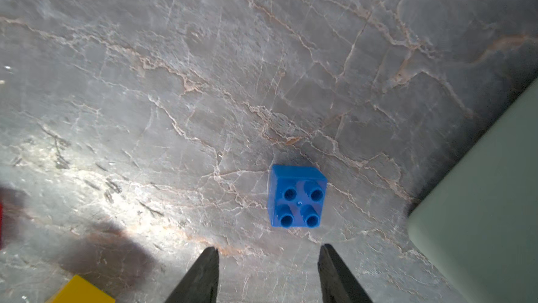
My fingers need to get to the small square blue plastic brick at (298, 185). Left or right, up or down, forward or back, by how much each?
right by 1.7 centimeters, up by 1.5 centimeters, forward by 3.7 centimeters

